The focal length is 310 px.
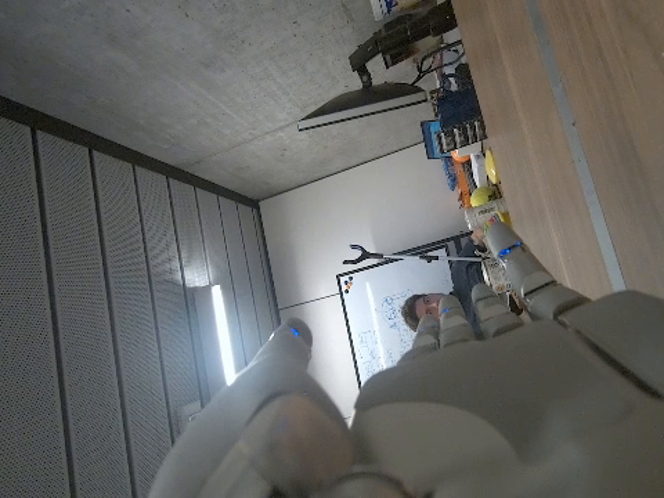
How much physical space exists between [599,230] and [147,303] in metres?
1.845

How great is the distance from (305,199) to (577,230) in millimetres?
2404

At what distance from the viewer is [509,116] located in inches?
14.07

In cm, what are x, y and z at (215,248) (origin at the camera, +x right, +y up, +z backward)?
(-75.0, -0.1, -216.0)

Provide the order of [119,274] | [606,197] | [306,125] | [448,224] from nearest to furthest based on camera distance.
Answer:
[606,197] → [306,125] → [119,274] → [448,224]

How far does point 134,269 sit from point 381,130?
61.15 inches

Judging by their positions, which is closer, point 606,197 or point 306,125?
point 606,197

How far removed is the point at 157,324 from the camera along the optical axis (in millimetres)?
1674

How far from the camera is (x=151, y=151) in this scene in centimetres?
183.0

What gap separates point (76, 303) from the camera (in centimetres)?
139.9

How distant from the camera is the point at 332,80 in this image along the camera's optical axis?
1516 millimetres

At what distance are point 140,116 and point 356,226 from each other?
55.41 inches

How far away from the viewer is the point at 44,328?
1290 millimetres

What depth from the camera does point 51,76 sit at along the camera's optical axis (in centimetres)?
129.6

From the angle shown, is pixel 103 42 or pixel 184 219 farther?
pixel 184 219

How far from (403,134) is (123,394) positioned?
203.3cm

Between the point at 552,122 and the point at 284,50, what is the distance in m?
1.303

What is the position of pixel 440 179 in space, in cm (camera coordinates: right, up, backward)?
(82.1, 48.0, -222.1)

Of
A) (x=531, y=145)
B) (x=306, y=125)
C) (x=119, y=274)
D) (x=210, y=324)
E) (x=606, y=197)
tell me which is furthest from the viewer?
(x=210, y=324)

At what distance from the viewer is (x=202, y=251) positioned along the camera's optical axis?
2.056 meters

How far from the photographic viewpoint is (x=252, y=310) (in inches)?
92.35

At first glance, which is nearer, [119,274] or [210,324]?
[119,274]

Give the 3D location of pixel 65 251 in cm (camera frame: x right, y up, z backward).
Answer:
(-105.9, -1.3, -141.2)
